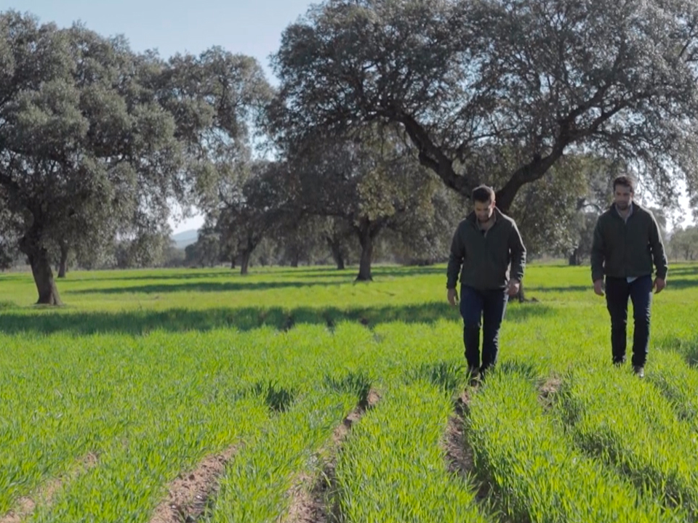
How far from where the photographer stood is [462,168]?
2196 centimetres

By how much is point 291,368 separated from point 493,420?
134 inches

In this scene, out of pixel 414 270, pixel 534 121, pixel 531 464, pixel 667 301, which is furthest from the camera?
pixel 414 270

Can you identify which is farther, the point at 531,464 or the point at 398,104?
the point at 398,104

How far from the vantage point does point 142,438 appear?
198 inches

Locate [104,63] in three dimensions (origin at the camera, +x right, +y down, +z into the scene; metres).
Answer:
(-8.86, -7.18, 25.15)

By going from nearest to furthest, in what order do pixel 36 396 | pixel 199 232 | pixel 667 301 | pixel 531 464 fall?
pixel 531 464 < pixel 36 396 < pixel 667 301 < pixel 199 232

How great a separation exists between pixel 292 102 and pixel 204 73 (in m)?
8.24

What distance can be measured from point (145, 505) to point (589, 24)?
16412mm

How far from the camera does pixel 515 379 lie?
687 centimetres

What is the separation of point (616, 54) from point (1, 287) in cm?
4104

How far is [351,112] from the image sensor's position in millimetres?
19500

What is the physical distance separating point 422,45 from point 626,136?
18.8 feet

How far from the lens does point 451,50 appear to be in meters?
18.4

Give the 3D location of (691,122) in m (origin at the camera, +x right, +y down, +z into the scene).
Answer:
(8.50, -3.46, 17.15)

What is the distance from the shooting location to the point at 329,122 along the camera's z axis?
19.6 metres

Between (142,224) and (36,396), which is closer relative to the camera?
(36,396)

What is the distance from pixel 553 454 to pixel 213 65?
24405 mm

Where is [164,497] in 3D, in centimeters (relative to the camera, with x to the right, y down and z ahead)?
(-112, 144, 423)

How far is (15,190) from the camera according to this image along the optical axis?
68.4ft

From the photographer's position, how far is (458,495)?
383cm

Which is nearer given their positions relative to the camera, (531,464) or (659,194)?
(531,464)

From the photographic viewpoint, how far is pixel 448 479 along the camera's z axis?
4.15 metres
